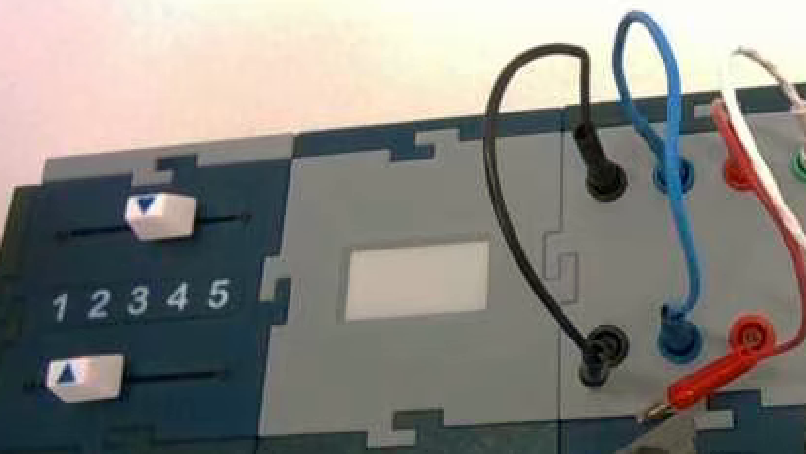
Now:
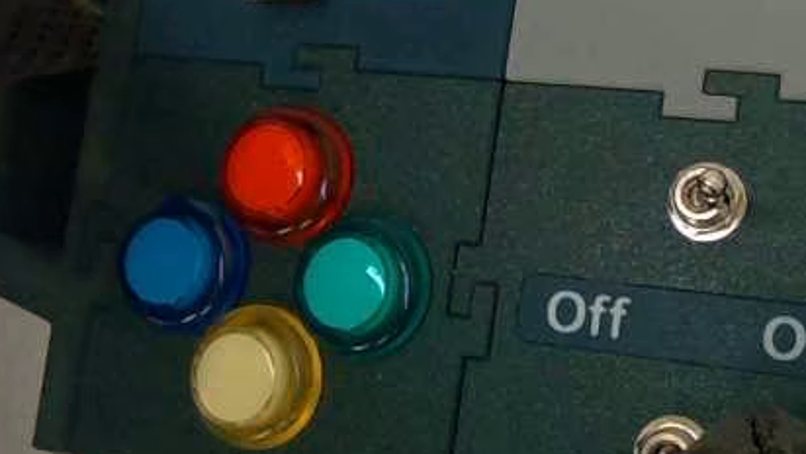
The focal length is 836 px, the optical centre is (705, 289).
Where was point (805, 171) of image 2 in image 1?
out of view
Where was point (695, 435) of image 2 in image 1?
out of view
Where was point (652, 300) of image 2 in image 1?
out of view
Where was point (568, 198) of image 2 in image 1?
out of view
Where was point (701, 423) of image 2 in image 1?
out of view
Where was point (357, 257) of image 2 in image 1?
out of view
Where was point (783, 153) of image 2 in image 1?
out of view
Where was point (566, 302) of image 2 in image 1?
out of view
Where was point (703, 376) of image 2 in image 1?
out of view
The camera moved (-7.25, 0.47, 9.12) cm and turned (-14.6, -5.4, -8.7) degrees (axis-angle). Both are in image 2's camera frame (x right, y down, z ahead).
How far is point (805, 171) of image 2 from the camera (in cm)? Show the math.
In image 1: out of view, so can't triangulate
Depth by eye: about 17.4 cm
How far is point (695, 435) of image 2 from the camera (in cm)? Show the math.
In image 1: out of view, so can't triangulate
Depth by eye: about 17.2 cm
